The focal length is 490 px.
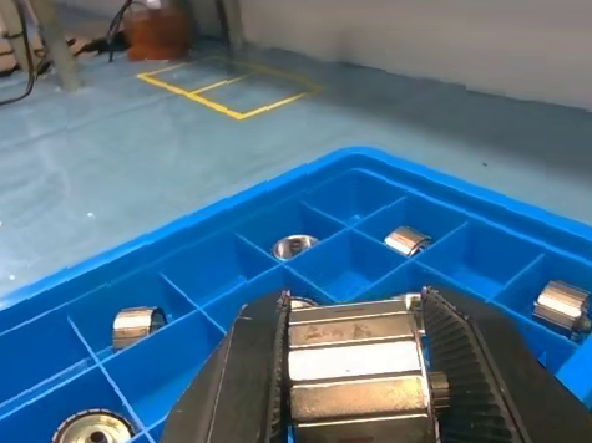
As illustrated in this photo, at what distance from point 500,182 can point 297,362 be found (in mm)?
415

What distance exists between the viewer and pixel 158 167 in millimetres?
546

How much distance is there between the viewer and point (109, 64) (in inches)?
35.64

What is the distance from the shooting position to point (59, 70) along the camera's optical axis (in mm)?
784

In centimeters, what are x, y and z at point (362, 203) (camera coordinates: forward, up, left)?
(37.5, 1.3, -5.0)

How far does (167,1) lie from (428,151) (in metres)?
0.692

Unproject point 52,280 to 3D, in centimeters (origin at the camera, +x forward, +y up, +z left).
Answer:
(26.3, -3.2, 13.0)

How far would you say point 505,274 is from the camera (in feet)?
0.973

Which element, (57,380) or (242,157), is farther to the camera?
(242,157)

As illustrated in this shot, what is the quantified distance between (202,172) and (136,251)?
254 mm

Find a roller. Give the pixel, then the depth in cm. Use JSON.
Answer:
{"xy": [359, 403], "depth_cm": 7.4}

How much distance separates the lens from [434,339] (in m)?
0.088

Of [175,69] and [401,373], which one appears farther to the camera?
[175,69]

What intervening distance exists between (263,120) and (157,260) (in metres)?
0.386

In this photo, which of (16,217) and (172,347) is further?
(16,217)

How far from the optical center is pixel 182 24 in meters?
0.920

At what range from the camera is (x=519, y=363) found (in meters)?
0.068

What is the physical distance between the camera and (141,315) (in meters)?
0.262
